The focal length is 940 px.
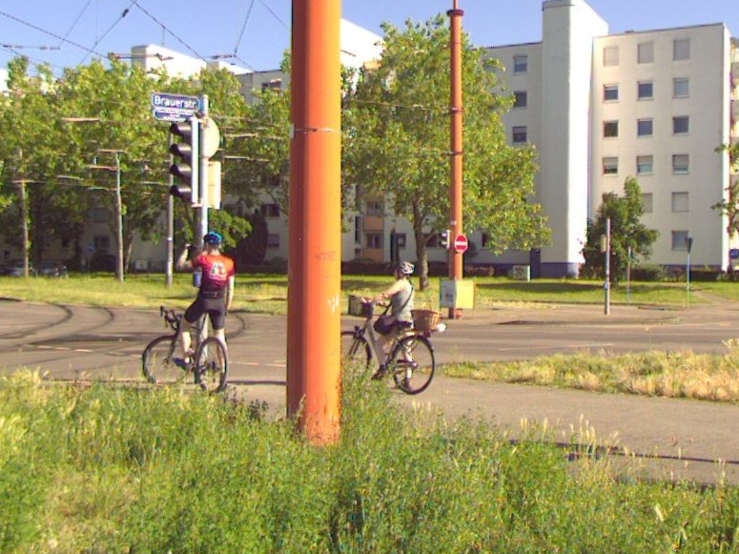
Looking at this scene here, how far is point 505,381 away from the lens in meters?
12.5

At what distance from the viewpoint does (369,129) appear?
54624 millimetres

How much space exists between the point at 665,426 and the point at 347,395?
3.49 meters

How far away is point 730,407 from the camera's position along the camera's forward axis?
33.0 ft

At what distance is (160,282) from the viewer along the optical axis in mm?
45932

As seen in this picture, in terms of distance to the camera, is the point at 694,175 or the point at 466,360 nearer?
the point at 466,360

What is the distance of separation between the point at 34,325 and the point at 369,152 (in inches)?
1160

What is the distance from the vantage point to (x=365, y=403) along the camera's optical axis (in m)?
7.00

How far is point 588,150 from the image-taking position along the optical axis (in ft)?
241

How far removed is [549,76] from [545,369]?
60906mm

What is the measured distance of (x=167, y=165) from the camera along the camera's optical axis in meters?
12.7

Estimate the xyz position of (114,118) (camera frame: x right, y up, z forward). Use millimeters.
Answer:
(-15027, 8989, 55148)

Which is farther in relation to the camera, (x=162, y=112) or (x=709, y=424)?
(x=162, y=112)

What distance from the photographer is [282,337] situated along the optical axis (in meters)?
7.62

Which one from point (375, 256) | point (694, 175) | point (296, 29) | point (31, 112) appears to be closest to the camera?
point (296, 29)

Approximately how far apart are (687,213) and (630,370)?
2429 inches

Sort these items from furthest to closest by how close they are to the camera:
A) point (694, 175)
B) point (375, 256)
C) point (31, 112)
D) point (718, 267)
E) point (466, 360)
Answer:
point (375, 256) → point (694, 175) → point (718, 267) → point (31, 112) → point (466, 360)

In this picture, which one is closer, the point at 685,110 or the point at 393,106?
the point at 393,106

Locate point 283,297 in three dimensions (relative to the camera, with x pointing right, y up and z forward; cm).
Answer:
(-70, -16, 766)

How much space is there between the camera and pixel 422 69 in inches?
2371

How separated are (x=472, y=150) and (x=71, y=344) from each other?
39093 mm

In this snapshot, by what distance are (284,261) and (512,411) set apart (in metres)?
3.44

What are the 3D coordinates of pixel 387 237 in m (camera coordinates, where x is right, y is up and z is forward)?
(1.52, 3.11, 78.10)
